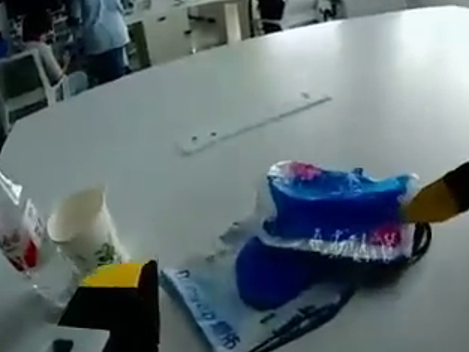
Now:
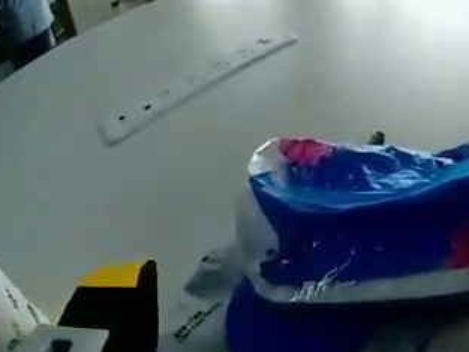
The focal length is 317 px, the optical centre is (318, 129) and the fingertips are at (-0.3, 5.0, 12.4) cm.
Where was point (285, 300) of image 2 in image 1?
[276, 245]
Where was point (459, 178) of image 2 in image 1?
[380, 191]
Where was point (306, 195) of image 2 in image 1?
[297, 190]
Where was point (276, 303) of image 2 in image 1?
[271, 246]
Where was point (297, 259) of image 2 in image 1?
[286, 223]
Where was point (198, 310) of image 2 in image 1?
[223, 249]
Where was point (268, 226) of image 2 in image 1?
[273, 203]
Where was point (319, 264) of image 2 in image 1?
[297, 228]
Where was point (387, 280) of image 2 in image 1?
[333, 244]
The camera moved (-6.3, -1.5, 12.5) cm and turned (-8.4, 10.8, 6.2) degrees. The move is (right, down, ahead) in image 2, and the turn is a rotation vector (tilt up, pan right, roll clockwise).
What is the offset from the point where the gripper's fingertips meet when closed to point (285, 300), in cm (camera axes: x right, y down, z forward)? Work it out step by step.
Match in image 1: (276, 245)
Lens distortion: too large to triangulate
Estimated depth ≈ 13.6 cm
Right of the camera ≈ -1.6 cm
Down from the camera ≈ 8.2 cm
From the fingertips = (right, down, depth) - fingertips = (-1.6, 8.2, 13.6) - (-0.3, 5.0, 12.4) = (-1.3, 3.2, 1.2) cm
Would closing now pinch that exact spot? no
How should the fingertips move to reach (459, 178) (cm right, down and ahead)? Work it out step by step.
Match in image 1: (380, 191)
Lens distortion: large, but it has little effect on this depth
With the camera's turn undone = (380, 191) rotated by (8.4, -10.8, -6.2) degrees = (323, 139)
Shift in x = 323 - 459 = -136 px
Pixels from centre = 323 - 318 = 5 px
Depth = (focal length × move right - pixels from centre × move ahead) / shift = (317 × (-6.3) - 5 × 12.5) / (-136) = (-1997.1 - 62.5) / (-136) = -2059.6 / (-136) = 15.1 cm
Right of the camera ≈ 7.3 cm
Down from the camera ≈ 2.6 cm
From the fingertips = (right, down, depth) - fingertips = (7.3, 2.6, 15.1) - (-0.3, 5.0, 12.4) = (7.6, -2.4, 2.7) cm
Would closing now pinch that exact spot? no
